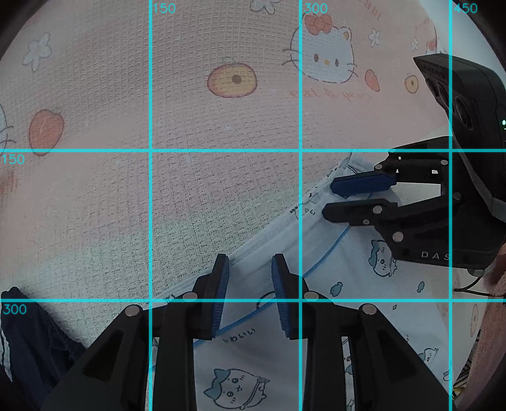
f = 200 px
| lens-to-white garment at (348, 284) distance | 6 inches |
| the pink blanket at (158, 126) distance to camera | 8 inches |
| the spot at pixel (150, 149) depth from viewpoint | 7 inches |
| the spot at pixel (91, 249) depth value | 5 inches |
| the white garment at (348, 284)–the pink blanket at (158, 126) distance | 10 inches |
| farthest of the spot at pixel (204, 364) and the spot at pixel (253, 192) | The spot at pixel (253, 192) |
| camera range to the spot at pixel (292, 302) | 3 inches |
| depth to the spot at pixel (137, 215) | 6 inches |
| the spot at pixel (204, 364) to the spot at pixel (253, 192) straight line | 6 inches |
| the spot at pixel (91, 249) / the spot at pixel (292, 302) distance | 7 inches |
